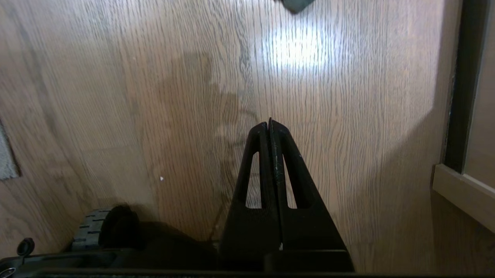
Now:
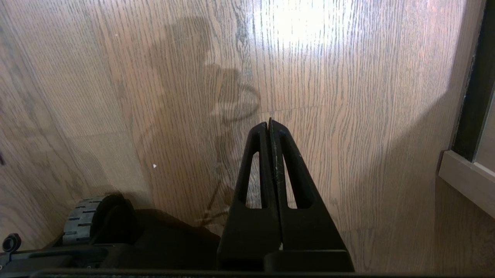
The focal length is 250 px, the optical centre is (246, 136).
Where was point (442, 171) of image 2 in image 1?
[435, 184]
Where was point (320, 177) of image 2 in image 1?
[318, 190]
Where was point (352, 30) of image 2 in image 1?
[343, 53]
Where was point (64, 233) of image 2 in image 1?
[74, 240]
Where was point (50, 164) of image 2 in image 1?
[64, 176]
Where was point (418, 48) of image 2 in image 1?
[403, 69]
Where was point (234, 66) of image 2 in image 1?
[237, 86]
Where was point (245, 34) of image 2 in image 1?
[247, 58]
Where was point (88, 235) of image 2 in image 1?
[96, 242]
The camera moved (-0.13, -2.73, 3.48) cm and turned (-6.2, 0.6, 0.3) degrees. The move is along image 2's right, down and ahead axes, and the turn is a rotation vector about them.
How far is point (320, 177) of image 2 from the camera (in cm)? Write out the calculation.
In image 1: (318, 190)
Lens distortion: small
Corrected for the turn = (318, 190) rotated by (6.2, -0.6, -0.3) degrees = (314, 162)
Shift in y = 162 - 177 = -15 px
Pixels from centre = 162 - 136 = 26 px
Depth = (focal length * move down - pixels from centre * move ahead) / shift = (250 * (-2.73) - 26 * 3.48) / (-15) = (-682.5 - 90.48) / (-15) = -772.98 / (-15) = 51.5 cm
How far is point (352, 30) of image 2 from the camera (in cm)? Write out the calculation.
In image 1: (343, 53)
Lens distortion: small
Corrected for the turn = (343, 53) rotated by (6.2, -0.6, -0.3) degrees = (344, 22)
Shift in x = 344 - 352 = -8 px, too small to triangulate
Estimated depth ~ 41.4 cm
